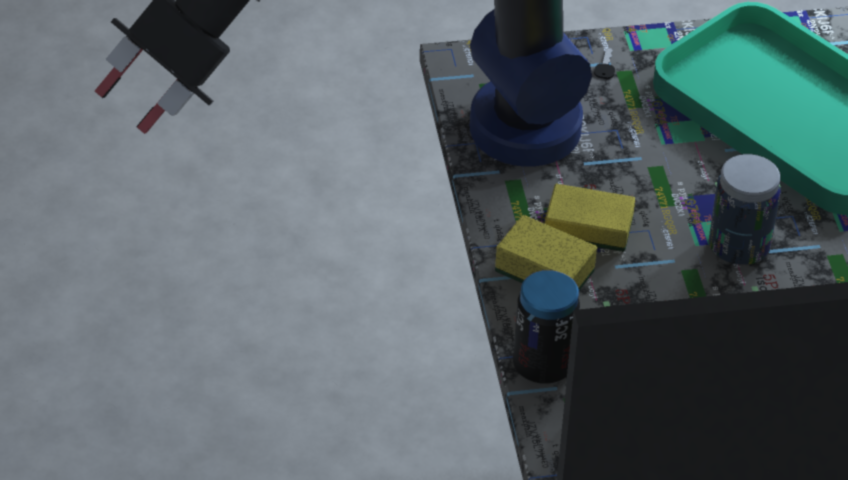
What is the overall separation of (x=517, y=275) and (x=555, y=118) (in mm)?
210

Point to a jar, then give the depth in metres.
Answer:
(544, 326), 2.672 metres

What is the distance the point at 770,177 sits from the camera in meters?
2.811

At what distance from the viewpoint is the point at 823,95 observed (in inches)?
120.92

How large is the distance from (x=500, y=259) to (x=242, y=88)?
1.312 meters

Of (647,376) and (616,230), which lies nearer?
(647,376)

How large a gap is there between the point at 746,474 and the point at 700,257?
0.482 m

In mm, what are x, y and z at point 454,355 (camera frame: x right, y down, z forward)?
(43, 164, 3686)

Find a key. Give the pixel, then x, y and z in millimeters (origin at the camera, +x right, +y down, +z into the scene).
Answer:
(605, 67), at (216, -205, 3096)

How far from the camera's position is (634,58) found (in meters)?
3.113

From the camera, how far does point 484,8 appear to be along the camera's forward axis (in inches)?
166.28

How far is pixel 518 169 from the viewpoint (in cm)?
297.2

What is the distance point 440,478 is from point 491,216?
0.704 meters

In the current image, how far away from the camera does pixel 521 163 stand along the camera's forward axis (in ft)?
9.735

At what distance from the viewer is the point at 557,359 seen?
2.710m

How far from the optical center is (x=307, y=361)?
3.670m

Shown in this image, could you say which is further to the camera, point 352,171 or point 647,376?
point 352,171

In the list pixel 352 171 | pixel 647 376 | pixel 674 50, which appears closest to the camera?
pixel 647 376

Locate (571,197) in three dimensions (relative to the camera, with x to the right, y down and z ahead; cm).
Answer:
(16.4, -4.7, 289.6)
